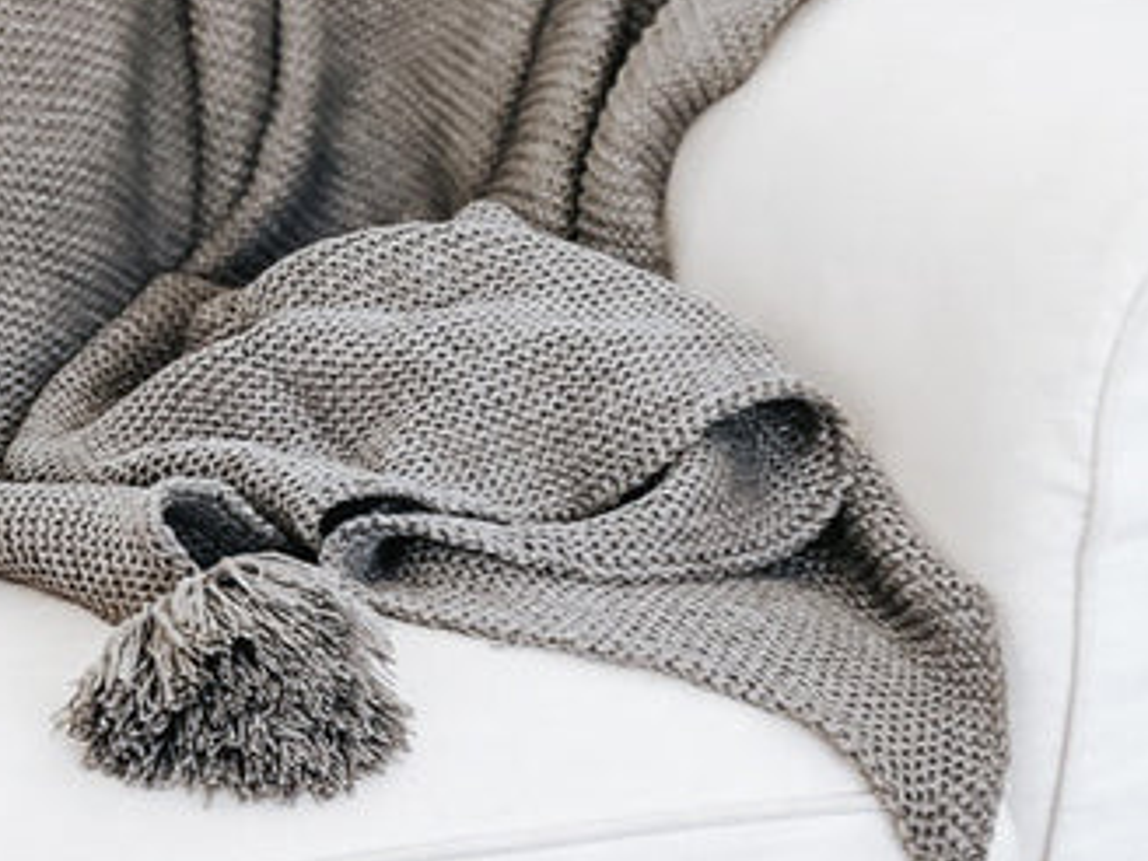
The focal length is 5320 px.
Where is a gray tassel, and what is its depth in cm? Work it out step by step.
Position in the image: (243, 687)
Edge pixels: (64, 708), (386, 677)
Span in pixels = sqrt((386 - 64)^2 + (708 - 677)^2) = 323 px
Physical span: about 11.0 cm
Distance from the camera = focal length * physical span / span in pixels = 5320 * 11.0 / 323 = 181.2 cm
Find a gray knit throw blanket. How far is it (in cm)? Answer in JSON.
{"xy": [428, 96], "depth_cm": 225.6}
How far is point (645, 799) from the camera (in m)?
1.812
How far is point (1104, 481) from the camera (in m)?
1.893
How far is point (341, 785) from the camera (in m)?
1.802
